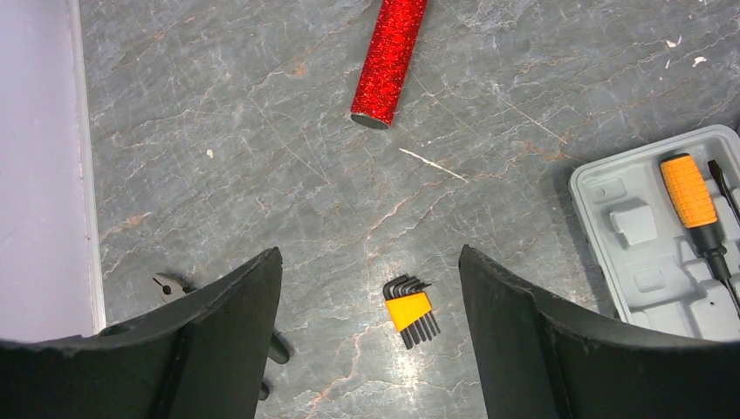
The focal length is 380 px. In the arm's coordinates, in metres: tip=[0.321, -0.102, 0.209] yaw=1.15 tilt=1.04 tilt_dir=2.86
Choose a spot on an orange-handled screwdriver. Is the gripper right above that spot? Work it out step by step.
Orange-handled screwdriver: pixel (681, 178)
Spot straight below the gripper: (420, 262)
Error right in the picture: about 0.201 m
Error up in the picture: about 0.062 m
Picture right, in the arm's axes = (cos(yaw), sin(yaw)) = (cos(1.15), sin(1.15)) = (0.408, 0.913)
Picture up, in the arm's axes = (-sin(yaw), cos(yaw)) = (-0.913, 0.408)
Move = error right * picture right + error up * picture up = 0.201 * (0.408, 0.913) + 0.062 * (-0.913, 0.408) = (0.025, 0.209) m
New position = tip + move = (0.321, -0.102) + (0.025, 0.209) = (0.346, 0.107) m
Distance to move = sqrt(0.025^2 + 0.209^2) = 0.210 m
Lined up (within 0.02 m)? 0.210 >= 0.02, so no
